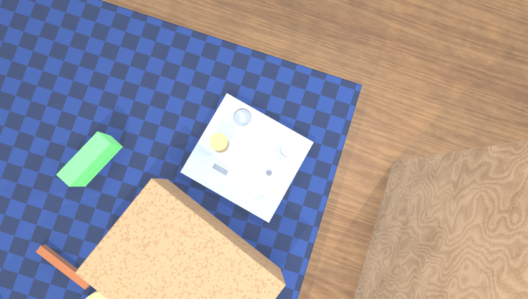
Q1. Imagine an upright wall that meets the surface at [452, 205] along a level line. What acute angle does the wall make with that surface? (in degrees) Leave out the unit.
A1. 0

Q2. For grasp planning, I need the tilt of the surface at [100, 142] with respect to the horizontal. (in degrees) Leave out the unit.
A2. 0

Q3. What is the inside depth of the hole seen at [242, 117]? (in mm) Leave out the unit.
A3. 8

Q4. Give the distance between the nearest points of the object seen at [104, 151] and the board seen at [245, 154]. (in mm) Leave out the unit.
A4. 96

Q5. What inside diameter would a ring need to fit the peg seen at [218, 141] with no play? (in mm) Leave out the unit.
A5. 25

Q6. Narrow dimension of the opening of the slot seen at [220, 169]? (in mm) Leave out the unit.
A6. 8

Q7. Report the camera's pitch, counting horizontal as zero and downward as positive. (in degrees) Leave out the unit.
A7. 85

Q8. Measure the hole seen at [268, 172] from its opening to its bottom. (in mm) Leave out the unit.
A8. 8

